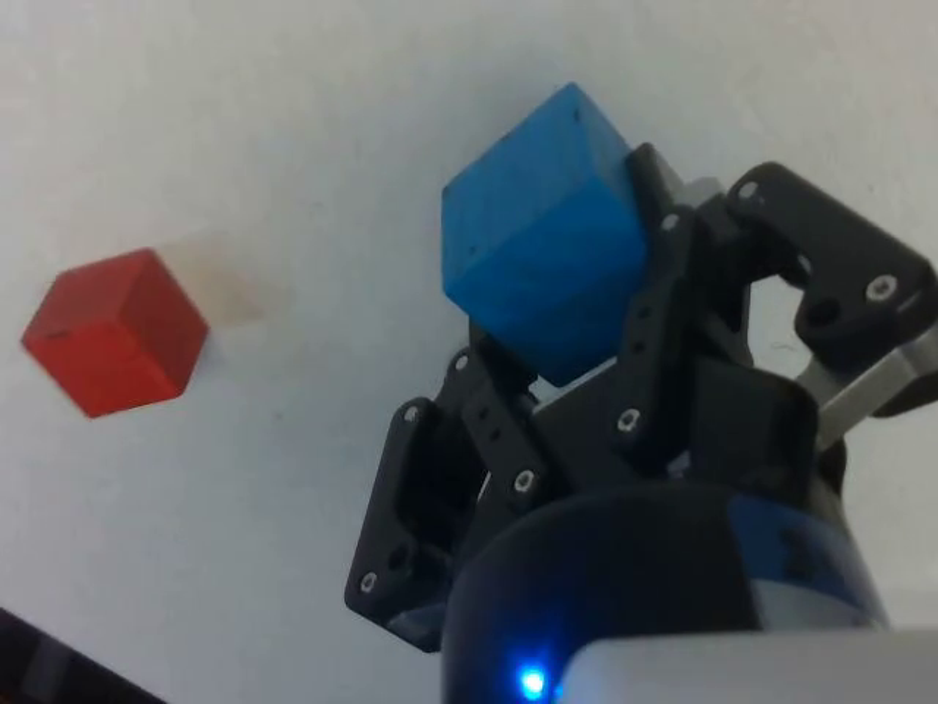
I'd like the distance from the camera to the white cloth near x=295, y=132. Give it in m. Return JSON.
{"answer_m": 0.362}

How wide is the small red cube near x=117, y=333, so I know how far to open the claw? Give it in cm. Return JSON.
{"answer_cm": 6.9}

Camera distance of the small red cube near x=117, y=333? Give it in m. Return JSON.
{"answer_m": 0.371}

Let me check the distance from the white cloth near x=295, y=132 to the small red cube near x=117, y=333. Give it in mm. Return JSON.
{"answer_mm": 111}

